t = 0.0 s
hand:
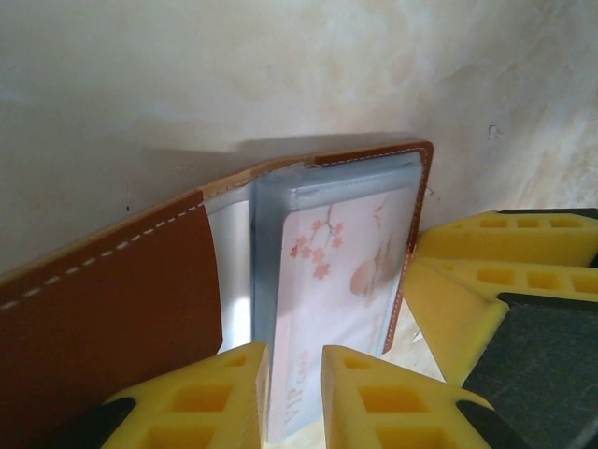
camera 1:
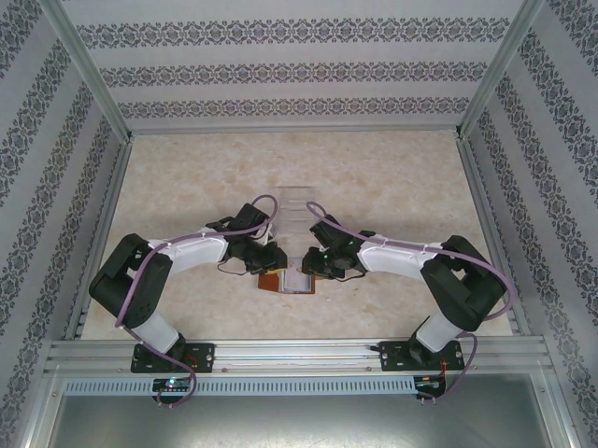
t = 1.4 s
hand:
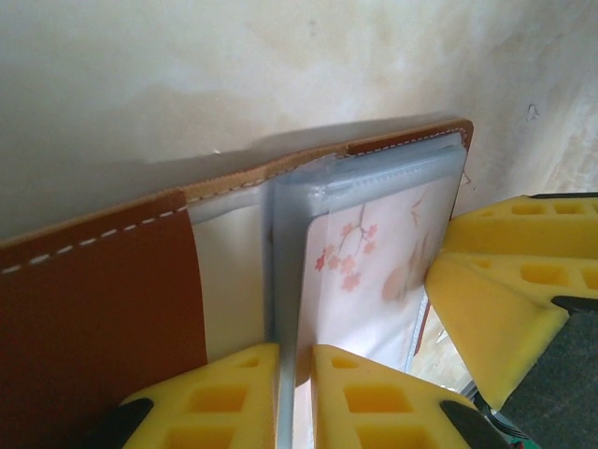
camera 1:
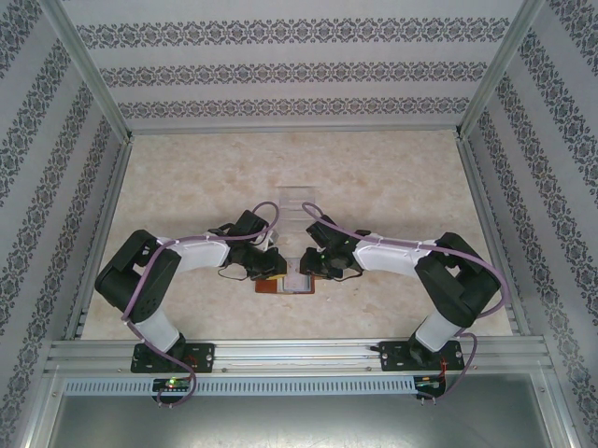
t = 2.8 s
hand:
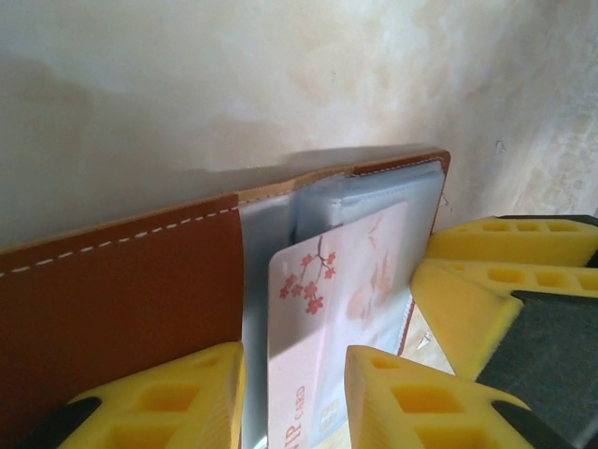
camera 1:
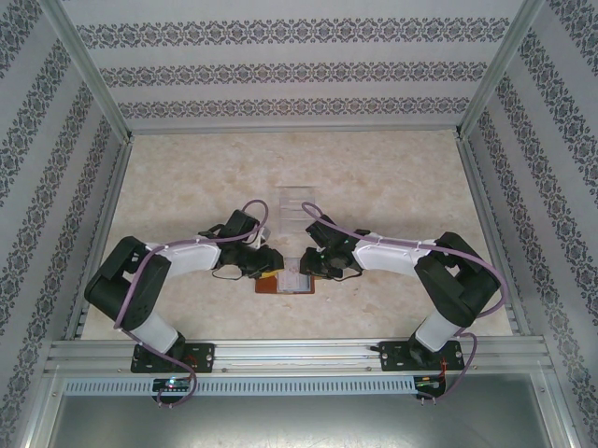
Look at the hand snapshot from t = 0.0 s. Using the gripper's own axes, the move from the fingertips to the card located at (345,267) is 1.6 centimeters right, 1.0 centimeters up and 3.0 centimeters forward.
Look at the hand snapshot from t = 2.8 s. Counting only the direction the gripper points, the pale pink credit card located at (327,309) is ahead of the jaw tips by 1.3 centimeters.
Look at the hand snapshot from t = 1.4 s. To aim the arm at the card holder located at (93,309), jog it 3.1 centimeters left and 3.6 centimeters up.
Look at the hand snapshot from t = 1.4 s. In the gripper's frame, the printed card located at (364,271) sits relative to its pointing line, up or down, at 2.2 centimeters up.
